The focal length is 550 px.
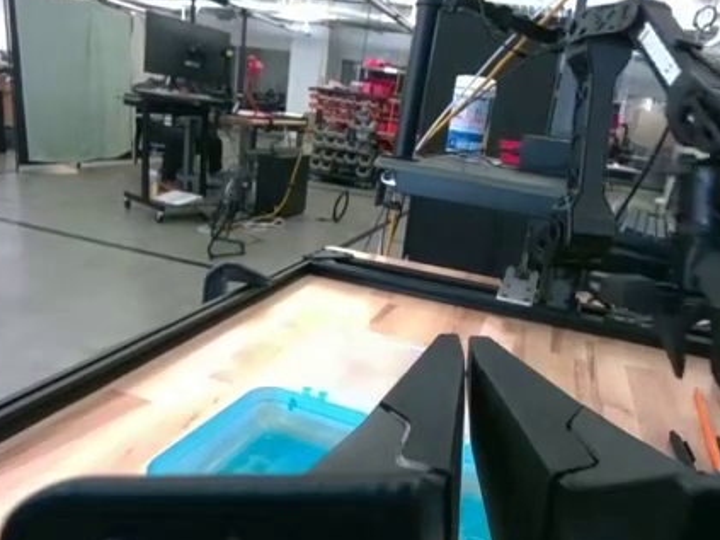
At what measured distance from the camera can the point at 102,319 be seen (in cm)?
194.3

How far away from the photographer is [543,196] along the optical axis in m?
0.718

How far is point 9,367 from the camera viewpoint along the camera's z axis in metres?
1.636

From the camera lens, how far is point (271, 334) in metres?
0.510

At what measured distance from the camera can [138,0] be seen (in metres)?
4.066

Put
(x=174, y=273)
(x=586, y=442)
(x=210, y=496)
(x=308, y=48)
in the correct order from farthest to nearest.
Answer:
(x=308, y=48)
(x=174, y=273)
(x=586, y=442)
(x=210, y=496)

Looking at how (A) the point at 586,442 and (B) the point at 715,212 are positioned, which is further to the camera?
(B) the point at 715,212

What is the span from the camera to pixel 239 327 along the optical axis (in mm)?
520

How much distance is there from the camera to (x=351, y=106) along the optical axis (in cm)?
261.3

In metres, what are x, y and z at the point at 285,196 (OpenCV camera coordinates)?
(-0.333, -0.332, 2.541)

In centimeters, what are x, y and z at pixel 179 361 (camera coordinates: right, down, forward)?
(-14.2, 7.3, 45.5)

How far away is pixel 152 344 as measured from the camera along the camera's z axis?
47.3 centimetres

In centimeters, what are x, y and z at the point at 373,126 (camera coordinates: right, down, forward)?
(6.7, -65.9, 253.9)

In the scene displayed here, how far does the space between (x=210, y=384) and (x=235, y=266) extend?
220 mm

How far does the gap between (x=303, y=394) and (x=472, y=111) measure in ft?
2.376

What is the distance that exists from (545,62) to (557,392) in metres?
1.010

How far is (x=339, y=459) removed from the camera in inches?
2.41

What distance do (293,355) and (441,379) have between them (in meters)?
0.406

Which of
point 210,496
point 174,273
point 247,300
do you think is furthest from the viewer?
point 174,273

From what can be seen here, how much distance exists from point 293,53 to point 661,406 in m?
3.770

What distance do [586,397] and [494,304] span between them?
18.0 centimetres

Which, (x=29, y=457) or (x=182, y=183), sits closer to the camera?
(x=29, y=457)

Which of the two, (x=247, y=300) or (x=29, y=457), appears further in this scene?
(x=247, y=300)
